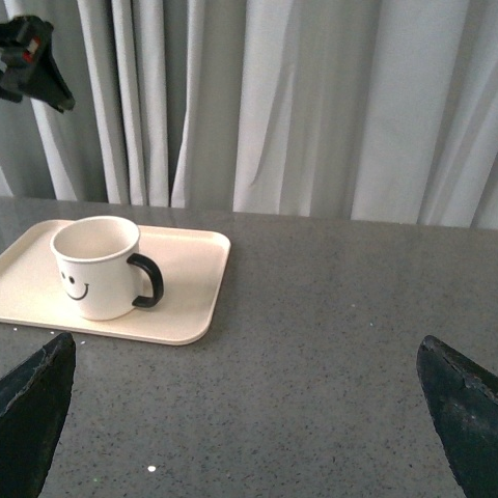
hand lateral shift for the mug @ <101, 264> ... left: 122 millimeters
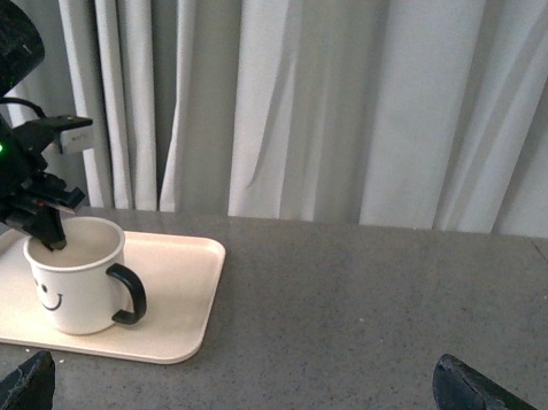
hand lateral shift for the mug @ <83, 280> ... left: 123 millimeters
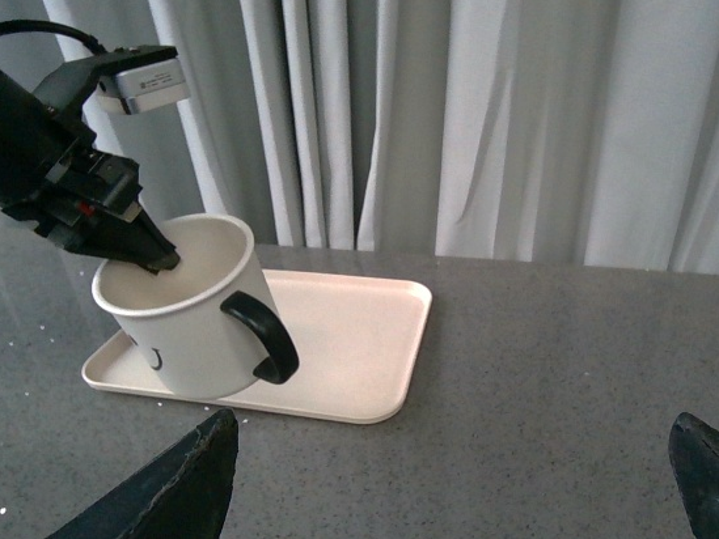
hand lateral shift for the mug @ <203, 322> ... left: 129 millimeters
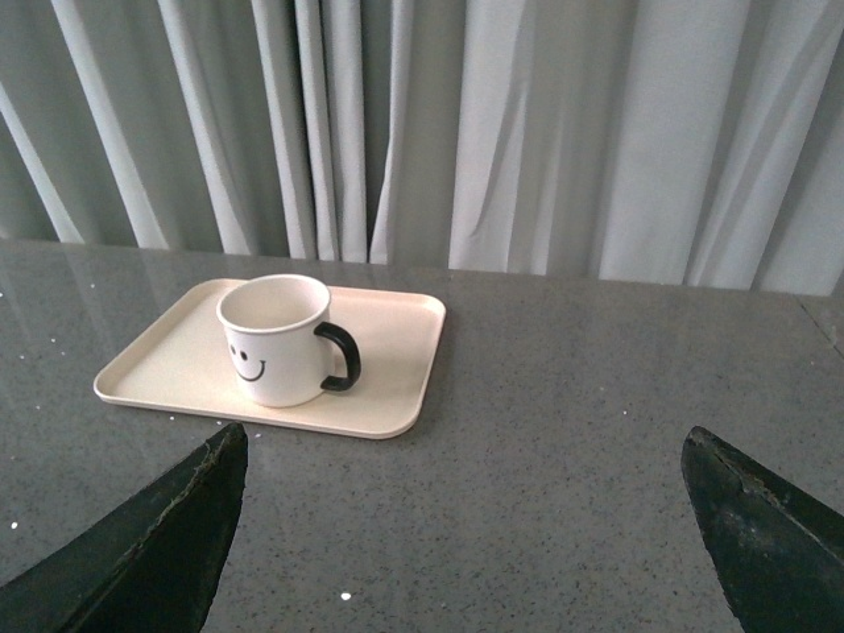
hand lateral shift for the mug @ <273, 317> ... left: 151 millimeters
